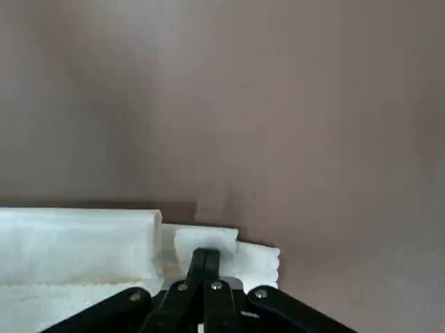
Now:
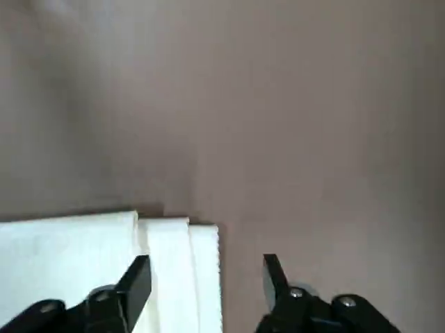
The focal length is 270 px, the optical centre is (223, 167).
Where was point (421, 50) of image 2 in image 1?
out of view
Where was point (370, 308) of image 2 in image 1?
on the gripper
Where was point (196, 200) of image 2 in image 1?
[249, 212]
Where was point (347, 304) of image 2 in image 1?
on the gripper
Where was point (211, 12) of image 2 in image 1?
out of view
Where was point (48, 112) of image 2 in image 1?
[42, 82]
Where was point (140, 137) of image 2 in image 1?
[166, 116]
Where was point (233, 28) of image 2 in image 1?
out of view
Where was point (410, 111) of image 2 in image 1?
out of view
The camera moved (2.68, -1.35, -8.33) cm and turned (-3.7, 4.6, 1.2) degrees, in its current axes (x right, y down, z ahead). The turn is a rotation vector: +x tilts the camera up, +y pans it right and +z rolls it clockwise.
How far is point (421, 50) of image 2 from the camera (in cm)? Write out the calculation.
In image 1: out of view, so can't triangulate
Depth ≈ 22.7 cm
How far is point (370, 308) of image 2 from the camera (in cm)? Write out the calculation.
In image 1: it moves with the camera, so can't triangulate
Depth ≈ 9.3 cm
